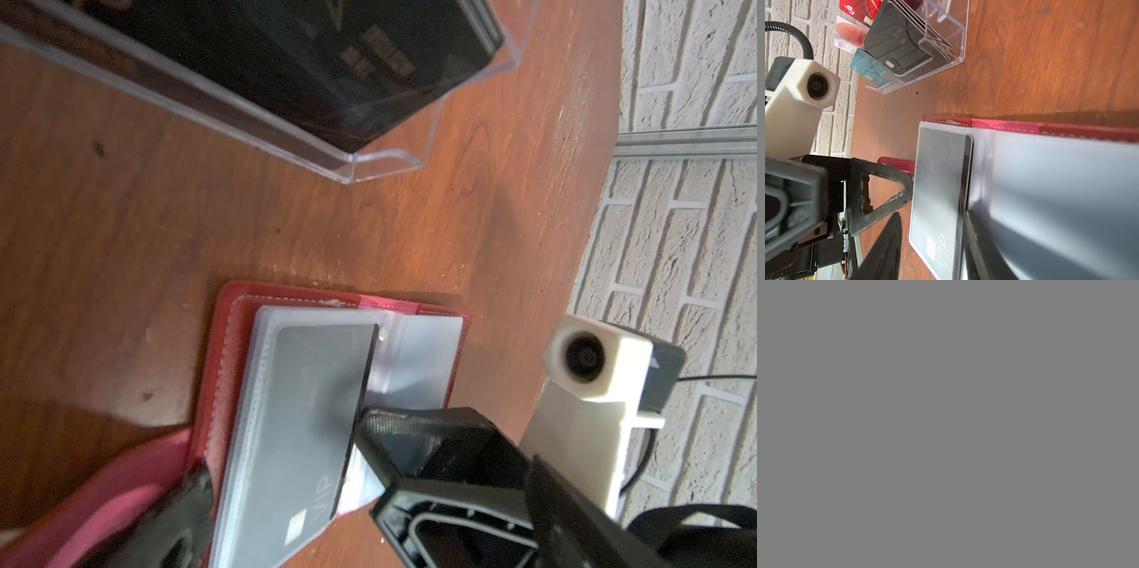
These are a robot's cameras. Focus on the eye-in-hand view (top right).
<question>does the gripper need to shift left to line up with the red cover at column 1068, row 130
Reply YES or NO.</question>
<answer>NO.</answer>
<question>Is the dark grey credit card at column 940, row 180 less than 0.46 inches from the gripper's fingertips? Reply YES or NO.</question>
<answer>NO.</answer>
